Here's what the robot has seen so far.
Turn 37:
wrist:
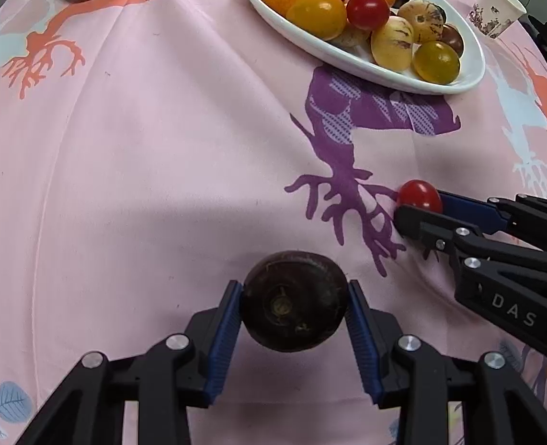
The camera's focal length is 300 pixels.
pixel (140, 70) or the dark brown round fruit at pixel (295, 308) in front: dark brown round fruit at pixel (295, 308)
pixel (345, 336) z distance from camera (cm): 15
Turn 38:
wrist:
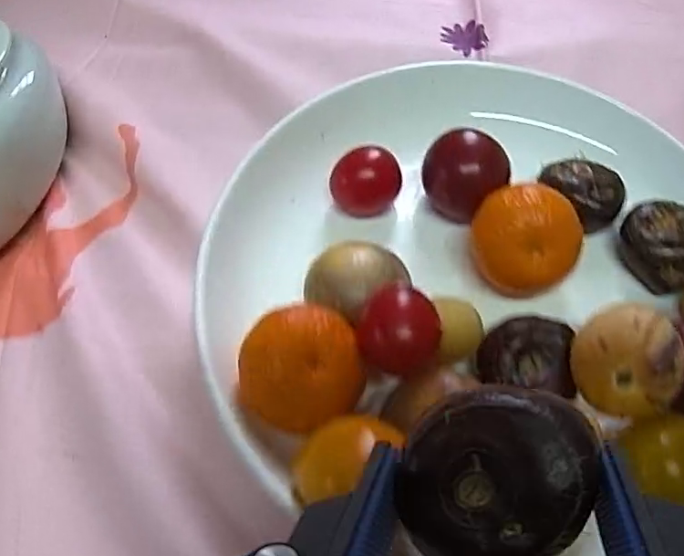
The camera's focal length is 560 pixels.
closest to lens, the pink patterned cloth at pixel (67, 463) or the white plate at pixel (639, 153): pink patterned cloth
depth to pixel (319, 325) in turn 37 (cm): 11
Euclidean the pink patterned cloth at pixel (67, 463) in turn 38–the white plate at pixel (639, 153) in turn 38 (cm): 31
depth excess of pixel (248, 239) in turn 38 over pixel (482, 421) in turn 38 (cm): 13
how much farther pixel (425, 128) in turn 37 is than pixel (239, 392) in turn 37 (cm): 7
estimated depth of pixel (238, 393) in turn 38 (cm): 19
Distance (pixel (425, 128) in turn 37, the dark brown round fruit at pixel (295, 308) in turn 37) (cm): 18
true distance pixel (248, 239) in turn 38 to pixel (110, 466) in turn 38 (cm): 11
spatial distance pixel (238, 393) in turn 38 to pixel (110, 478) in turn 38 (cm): 7
